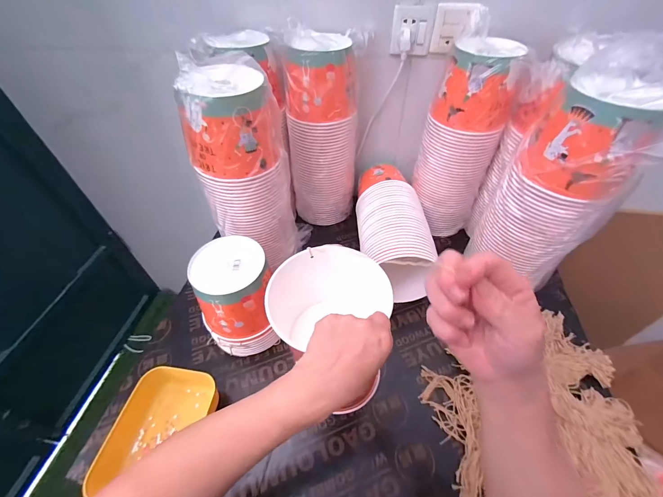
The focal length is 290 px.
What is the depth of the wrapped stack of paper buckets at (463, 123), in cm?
68.3
